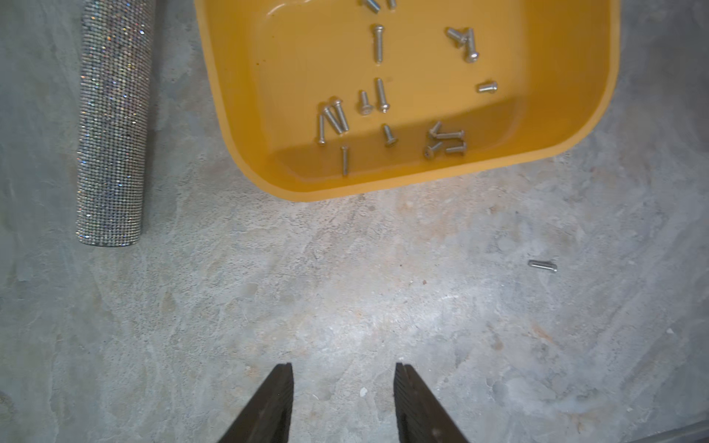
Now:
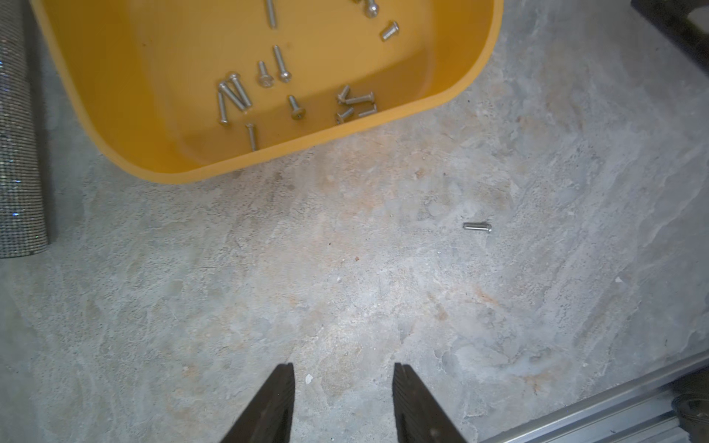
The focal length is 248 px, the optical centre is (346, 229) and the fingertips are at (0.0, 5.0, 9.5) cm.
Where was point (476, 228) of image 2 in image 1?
[540, 267]
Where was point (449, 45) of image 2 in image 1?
[542, 98]
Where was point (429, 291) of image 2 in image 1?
[488, 321]
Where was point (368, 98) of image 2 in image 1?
[458, 135]
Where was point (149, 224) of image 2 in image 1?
[235, 227]
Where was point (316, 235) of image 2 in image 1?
[389, 255]
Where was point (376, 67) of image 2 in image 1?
[468, 108]
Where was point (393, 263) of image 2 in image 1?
[458, 291]
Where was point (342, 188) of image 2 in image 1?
[419, 215]
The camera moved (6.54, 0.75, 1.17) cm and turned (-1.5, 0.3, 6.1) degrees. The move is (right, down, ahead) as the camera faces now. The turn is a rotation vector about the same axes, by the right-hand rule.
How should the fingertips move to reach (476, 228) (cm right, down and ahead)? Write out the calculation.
Same point in image 1: (540, 267)
Lens distortion: small
Corrected for the turn = (540, 267) rotated by (1.5, -0.3, -6.1) degrees = (540, 240)
Shift in x = 540 - 476 = 64 px
Pixels from centre = 540 - 346 = 194 px
Depth = (focal length · move right - pixels from centre · move ahead) / shift = (248 · 6.54 - 194 · 1.17) / 64 = (1621.92 - 226.98) / 64 = 1394.94 / 64 = 21.8 cm
Right of the camera = (x - centre x) · depth / focal length = (476 - 346) · 21.8 / 248 = 11.4 cm
Down from the camera = (y - centre y) · depth / focal length = (228 - 229) · 21.8 / 248 = -0.1 cm
Offset = (right, down, depth) - fingertips = (11.4, -0.1, 21.8) - (0.0, 5.0, 9.5) = (11.4, -5.1, 12.3) cm
Is that point where the fingertips would close? no
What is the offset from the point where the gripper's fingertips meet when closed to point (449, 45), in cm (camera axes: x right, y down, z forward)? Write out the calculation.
Same point in image 1: (542, 98)
Lens distortion: small
Corrected for the turn = (542, 98) rotated by (1.5, -0.3, -6.1) degrees = (527, 70)
Shift in x = 527 - 449 = 78 px
Pixels from centre = 527 - 346 = 181 px
Depth = (focal length · move right - pixels from centre · move ahead) / shift = (248 · 6.54 - 181 · 1.17) / 78 = (1621.92 - 211.77) / 78 = 1410.15 / 78 = 18.1 cm
Right of the camera ≈ 7.5 cm
Down from the camera ≈ -12.6 cm
Offset = (right, down, depth) - fingertips = (7.5, -12.6, 18.1) - (0.0, 5.0, 9.5) = (7.5, -17.6, 8.6) cm
Is that point where the fingertips would close? no
